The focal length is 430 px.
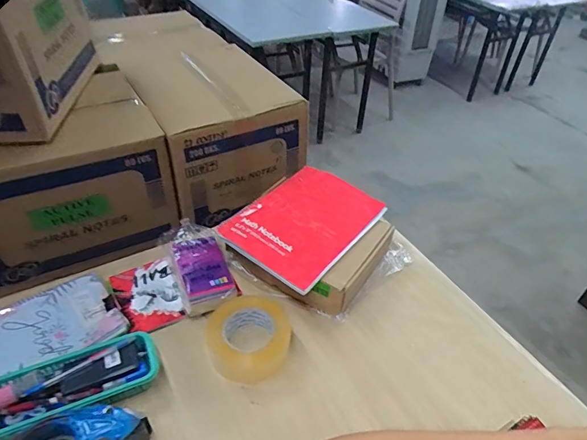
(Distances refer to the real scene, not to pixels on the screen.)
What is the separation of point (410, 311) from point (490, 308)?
1705 mm

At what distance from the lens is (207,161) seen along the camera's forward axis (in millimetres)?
1004

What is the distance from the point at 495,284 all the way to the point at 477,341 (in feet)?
5.972

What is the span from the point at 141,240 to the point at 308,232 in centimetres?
44.9

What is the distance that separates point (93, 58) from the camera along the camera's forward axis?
41.80 inches

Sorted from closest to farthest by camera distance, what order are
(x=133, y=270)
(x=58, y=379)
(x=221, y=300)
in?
(x=58, y=379), (x=221, y=300), (x=133, y=270)

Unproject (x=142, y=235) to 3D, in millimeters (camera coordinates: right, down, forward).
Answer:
(-361, 38, 1055)

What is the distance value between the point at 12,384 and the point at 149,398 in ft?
0.616

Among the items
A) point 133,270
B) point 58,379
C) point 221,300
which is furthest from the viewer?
point 133,270

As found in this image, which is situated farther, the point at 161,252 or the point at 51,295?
the point at 161,252

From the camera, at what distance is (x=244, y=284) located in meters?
0.858

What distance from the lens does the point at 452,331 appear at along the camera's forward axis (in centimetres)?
78.4

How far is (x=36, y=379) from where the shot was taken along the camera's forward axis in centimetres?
64.7

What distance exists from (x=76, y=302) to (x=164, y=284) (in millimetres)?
148

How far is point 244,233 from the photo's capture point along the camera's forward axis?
32.46 inches

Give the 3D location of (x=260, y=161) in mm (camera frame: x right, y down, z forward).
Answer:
(-83, -149, 1101)

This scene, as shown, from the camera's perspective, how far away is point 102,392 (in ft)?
2.070

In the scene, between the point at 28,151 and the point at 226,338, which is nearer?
the point at 226,338

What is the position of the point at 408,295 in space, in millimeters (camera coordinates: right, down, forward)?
(228, 149, 834)

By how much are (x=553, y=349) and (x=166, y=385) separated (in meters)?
1.885

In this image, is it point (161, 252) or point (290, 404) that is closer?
point (290, 404)

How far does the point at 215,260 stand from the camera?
2.705 ft

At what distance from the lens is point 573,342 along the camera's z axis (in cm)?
192.7
